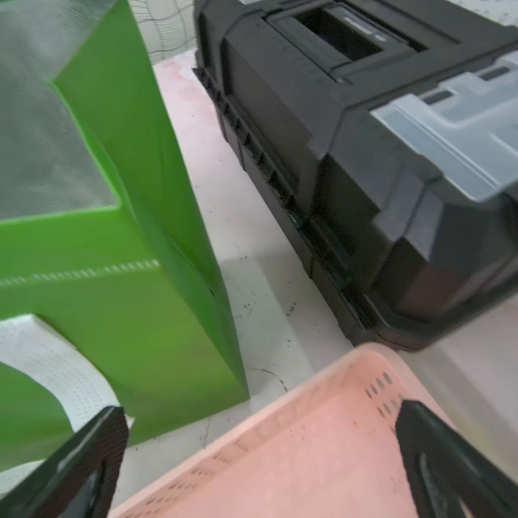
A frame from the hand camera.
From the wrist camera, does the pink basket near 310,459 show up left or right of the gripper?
Aligning the TCP with the pink basket near 310,459 requires a shift to the right.

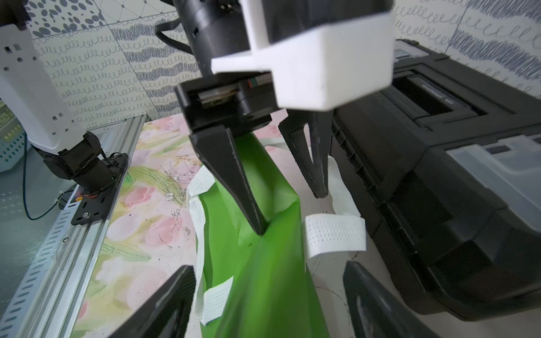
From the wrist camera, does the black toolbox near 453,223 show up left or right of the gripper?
Aligning the TCP with the black toolbox near 453,223 requires a shift to the right.

